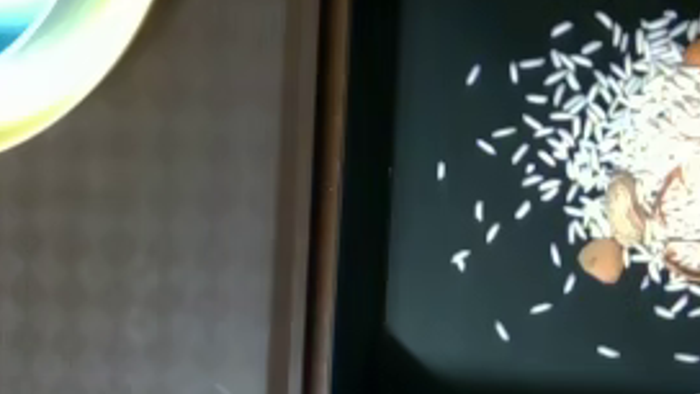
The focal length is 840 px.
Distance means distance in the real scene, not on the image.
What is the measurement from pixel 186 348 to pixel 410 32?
5.06 inches

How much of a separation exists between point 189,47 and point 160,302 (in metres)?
0.087

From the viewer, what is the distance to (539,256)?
26.4 cm

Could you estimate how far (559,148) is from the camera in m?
0.263

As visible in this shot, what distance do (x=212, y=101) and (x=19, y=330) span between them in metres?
0.110

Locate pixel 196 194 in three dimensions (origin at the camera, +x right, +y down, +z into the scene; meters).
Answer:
(-0.052, -0.001, 0.283)

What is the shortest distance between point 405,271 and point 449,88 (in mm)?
59

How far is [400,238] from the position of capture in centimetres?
27.1

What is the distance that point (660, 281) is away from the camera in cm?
25.8

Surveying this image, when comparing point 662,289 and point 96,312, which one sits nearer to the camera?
point 662,289

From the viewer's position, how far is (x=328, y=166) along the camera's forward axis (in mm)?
275

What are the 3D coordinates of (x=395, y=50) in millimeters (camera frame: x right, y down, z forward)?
(13, -45, 270)

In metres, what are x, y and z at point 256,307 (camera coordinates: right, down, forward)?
(-0.032, 0.038, 0.279)

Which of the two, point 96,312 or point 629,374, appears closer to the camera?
point 629,374

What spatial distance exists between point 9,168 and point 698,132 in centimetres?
22.7

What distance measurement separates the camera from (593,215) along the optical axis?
261 millimetres

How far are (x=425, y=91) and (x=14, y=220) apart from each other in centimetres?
15.2

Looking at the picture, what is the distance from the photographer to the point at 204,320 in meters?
0.282

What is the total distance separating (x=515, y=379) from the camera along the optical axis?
0.870ft

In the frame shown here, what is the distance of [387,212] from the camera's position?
0.271m

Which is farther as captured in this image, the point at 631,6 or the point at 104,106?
the point at 104,106
